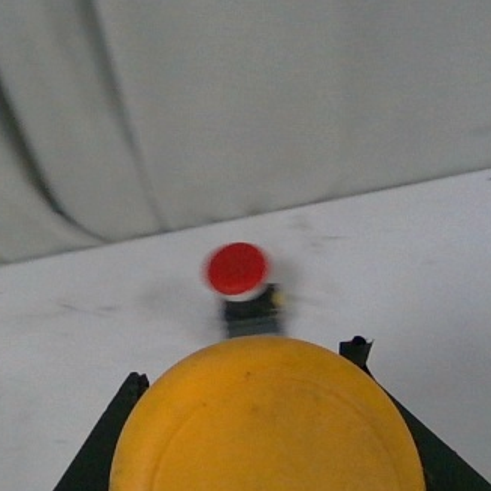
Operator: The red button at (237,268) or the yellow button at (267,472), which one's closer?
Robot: The yellow button is closer.
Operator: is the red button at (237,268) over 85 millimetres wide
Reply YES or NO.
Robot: NO
